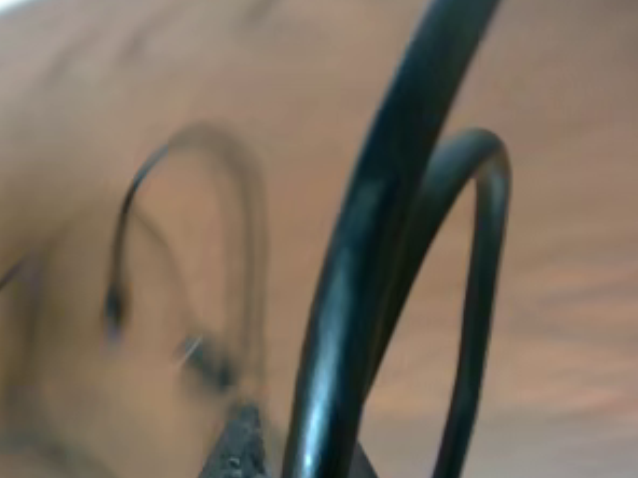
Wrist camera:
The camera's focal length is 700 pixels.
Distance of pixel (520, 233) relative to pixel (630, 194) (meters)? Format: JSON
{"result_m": 0.05}
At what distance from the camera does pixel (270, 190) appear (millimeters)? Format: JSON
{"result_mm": 421}
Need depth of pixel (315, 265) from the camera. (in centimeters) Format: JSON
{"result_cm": 39}
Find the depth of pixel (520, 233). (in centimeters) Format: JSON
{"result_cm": 34}
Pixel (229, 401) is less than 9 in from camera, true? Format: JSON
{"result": false}
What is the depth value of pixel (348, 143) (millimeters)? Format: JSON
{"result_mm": 402}
